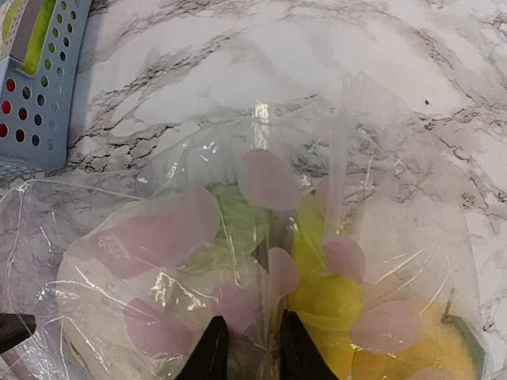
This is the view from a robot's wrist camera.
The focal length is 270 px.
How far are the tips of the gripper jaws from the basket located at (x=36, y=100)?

19.1 cm.

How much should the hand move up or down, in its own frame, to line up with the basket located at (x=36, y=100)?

7.8 cm up.

